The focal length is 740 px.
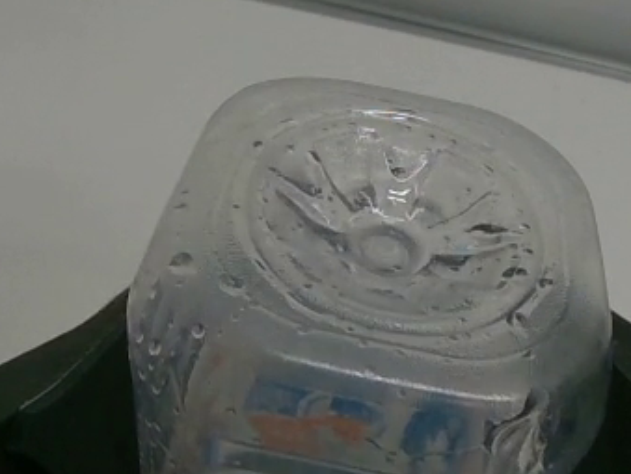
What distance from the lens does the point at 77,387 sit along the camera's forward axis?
91mm

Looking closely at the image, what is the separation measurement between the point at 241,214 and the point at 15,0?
30.15 inches

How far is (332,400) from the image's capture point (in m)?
0.094

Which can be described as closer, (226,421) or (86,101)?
(226,421)

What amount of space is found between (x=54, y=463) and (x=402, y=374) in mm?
41

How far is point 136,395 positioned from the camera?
108 mm

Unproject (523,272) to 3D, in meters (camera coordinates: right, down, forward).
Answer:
(0.030, 0.005, 0.104)

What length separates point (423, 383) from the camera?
3.62 inches

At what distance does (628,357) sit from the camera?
0.095 metres

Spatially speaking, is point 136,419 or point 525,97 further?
point 525,97

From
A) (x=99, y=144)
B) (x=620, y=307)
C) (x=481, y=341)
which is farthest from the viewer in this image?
(x=99, y=144)

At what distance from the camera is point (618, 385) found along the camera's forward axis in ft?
0.302

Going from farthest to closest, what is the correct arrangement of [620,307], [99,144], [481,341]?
[99,144] > [620,307] > [481,341]

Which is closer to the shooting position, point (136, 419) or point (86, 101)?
point (136, 419)

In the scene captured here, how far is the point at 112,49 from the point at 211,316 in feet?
2.254

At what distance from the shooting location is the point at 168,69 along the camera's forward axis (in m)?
0.714

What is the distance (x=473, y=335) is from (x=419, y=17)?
0.725 metres

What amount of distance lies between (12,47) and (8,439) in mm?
740

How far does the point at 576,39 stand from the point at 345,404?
0.740m

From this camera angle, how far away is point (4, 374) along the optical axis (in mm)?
95

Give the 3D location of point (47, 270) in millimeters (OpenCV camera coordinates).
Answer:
(-213, 26, 602)

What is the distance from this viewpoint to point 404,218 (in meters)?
0.106

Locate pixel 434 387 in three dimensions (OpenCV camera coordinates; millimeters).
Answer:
(15, 19, 92)
